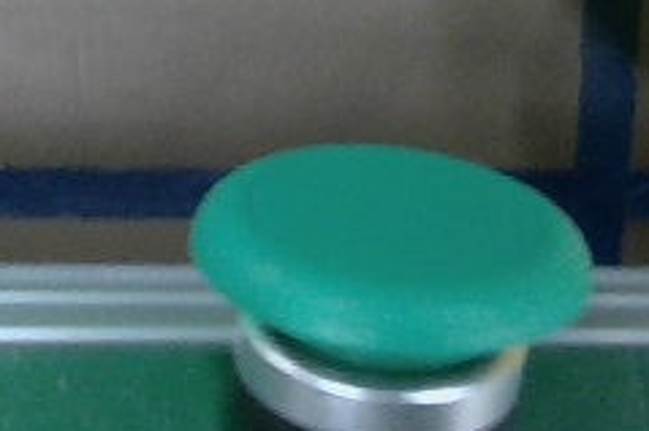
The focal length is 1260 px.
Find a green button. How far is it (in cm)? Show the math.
Location: (397, 258)
Edges: (192, 247), (591, 270)
Size in pixels = √((591 - 192)² + (270 - 247)²) = 400 px
Real size ≈ 4.2 cm
Depth = focal length · real size / size in pixels = 1260 · 4.2 / 400 = 13.2 cm
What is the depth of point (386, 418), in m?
0.127
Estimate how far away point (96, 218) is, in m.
0.231
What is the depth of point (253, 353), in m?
0.132
